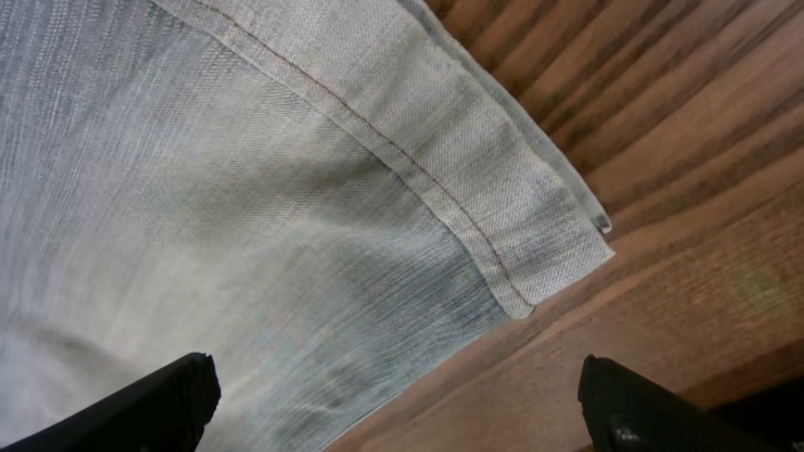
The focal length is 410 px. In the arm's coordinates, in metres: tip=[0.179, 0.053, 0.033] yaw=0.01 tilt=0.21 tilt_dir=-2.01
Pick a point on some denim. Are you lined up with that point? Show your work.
Denim: pixel (297, 206)
Where the gripper would land: (412, 248)
Error right in the picture ~ -0.037 m
Error up in the picture ~ 0.012 m
Picture right, in the arm's axes = (cos(yaw), sin(yaw)) = (cos(0.01), sin(0.01)) = (1.000, 0.010)
Picture up, in the arm's axes = (-sin(yaw), cos(yaw)) = (-0.010, 1.000)
Move = error right * picture right + error up * picture up = -0.037 * (1.000, 0.010) + 0.012 * (-0.010, 1.000) = (-0.037, 0.012) m
Target = tip + move = (0.179, 0.053) + (-0.037, 0.012) = (0.142, 0.065) m
Distance to move = sqrt((-0.037)**2 + 0.012**2) = 0.039 m
Lined up (within 0.02 m)? 0.039 >= 0.02, so no
